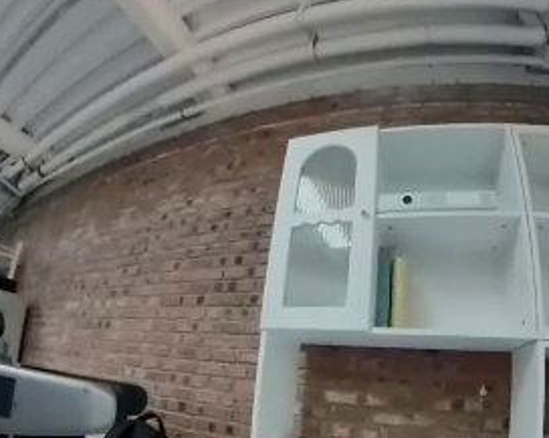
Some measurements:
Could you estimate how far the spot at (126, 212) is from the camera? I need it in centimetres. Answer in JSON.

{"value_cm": 207.7}

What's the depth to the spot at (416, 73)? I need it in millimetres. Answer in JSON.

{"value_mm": 1512}

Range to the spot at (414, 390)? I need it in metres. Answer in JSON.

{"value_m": 0.831}

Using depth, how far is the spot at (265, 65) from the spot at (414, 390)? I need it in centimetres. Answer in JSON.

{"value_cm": 168.8}

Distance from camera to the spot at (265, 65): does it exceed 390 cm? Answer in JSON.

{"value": false}

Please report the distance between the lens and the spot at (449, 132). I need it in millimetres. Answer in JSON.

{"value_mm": 918}

